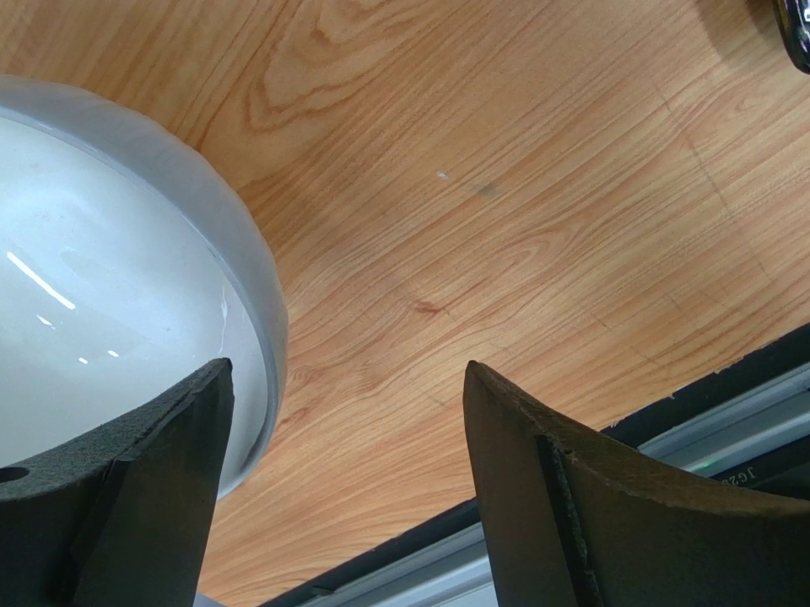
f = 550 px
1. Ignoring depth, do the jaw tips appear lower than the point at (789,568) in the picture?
no
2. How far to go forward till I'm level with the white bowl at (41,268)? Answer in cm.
3.6
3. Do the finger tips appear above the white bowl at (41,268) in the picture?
no
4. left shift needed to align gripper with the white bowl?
yes
